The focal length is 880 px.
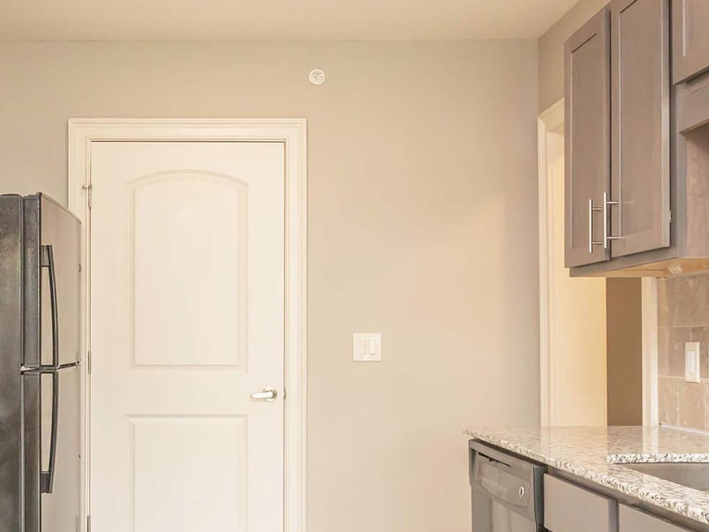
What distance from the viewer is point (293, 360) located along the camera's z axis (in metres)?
3.89

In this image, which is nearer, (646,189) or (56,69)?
(646,189)

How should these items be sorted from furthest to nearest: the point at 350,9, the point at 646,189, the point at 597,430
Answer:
the point at 350,9
the point at 597,430
the point at 646,189

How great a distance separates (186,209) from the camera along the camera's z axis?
12.8 ft

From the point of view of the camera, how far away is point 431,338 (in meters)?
4.02

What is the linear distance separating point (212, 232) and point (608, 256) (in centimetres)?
185

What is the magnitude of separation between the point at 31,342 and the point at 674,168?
2.06 metres

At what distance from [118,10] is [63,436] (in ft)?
5.70

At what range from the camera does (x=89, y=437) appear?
12.3ft

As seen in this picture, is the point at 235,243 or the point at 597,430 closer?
the point at 597,430

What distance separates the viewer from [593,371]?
4.03 meters

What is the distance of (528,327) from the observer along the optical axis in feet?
13.4

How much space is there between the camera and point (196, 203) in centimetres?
392

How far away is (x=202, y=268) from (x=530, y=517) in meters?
2.02

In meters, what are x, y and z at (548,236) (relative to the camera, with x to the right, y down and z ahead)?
(0.83, -0.11, 4.05)

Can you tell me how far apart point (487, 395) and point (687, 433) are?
4.08ft

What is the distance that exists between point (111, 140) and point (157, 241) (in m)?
0.49

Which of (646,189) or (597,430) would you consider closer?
(646,189)

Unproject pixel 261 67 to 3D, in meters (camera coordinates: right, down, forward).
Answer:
(-0.44, -0.89, 4.02)

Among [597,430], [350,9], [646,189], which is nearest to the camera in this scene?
[646,189]

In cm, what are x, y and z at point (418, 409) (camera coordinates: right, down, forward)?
(27, 65, 397)

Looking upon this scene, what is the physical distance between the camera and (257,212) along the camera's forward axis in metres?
3.96

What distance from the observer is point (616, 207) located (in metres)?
2.65
